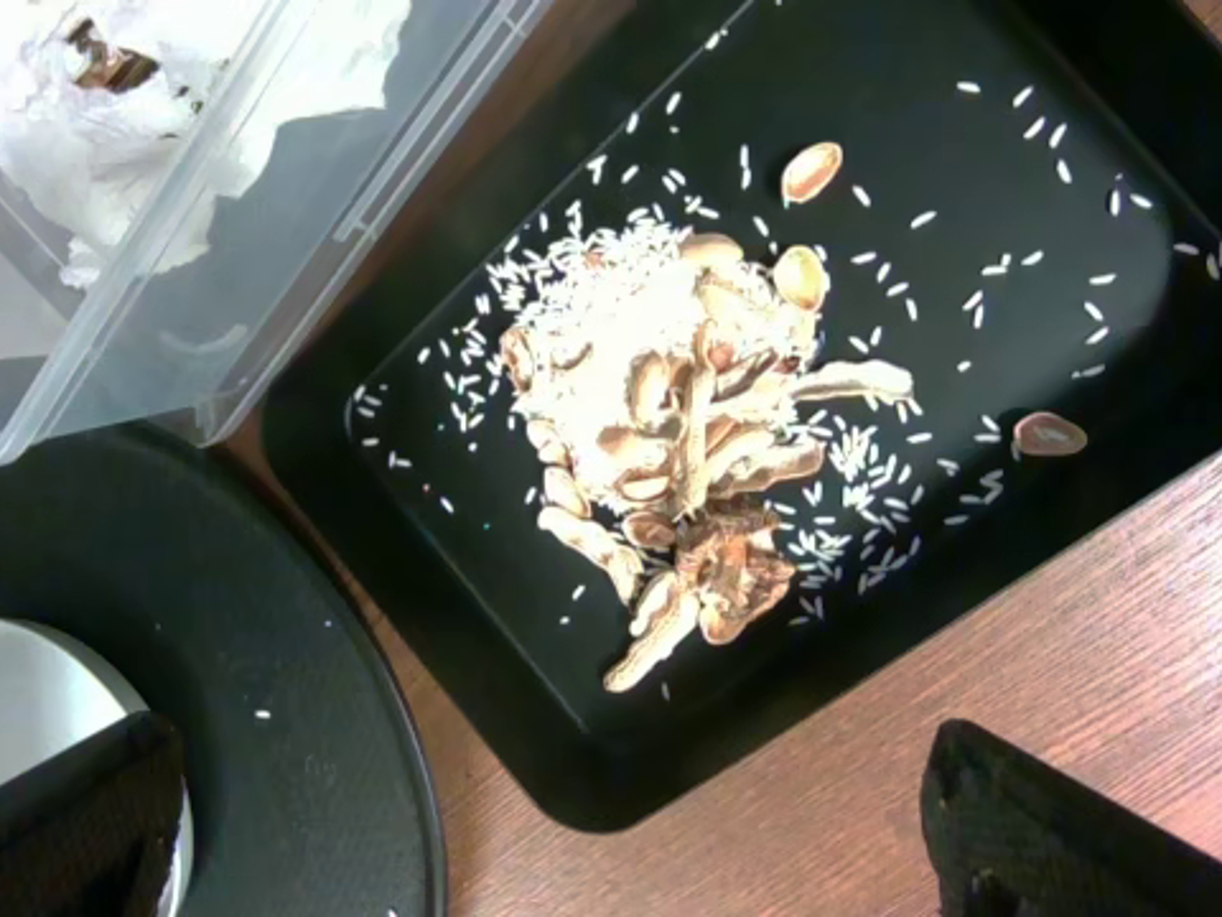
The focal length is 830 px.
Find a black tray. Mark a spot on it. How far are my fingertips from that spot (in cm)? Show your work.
Where the fingertips would meet: pixel (546, 761), depth ~ 9.5 cm
Black tray: pixel (818, 72), depth ~ 24.7 cm
Forward = object depth - fingertip depth = 24.7 - 9.5 = 15.2 cm
Right of the fingertips ~ 8.2 cm
Down from the fingertips ~ -15.1 cm
Total distance = sqrt(forward**2 + right**2 + down**2) = sqrt(15.2**2 + 8.2**2 + (-15.1)**2) = 22.9 cm
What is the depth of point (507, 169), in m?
0.27
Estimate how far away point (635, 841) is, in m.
0.31
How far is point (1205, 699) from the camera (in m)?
0.25
